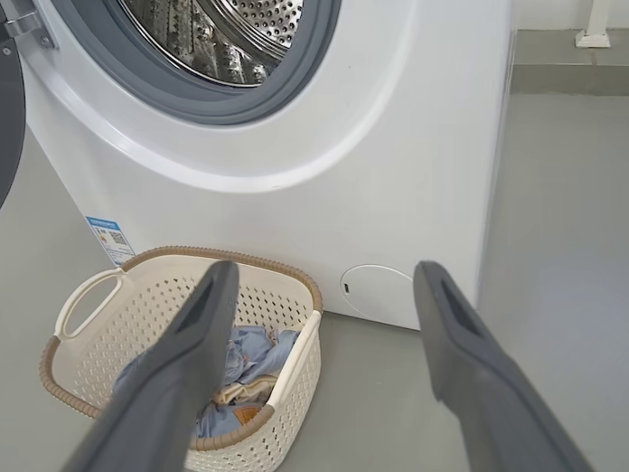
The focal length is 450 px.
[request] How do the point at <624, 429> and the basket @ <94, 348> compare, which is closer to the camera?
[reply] the point at <624, 429>
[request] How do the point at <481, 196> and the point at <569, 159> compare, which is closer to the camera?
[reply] the point at <481, 196>
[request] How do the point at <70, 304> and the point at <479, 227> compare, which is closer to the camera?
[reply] the point at <479, 227>
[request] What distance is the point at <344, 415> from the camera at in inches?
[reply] about 19.7 in
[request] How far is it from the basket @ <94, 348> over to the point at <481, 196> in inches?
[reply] about 17.4 in
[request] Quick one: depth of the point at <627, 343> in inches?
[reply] about 20.0 in
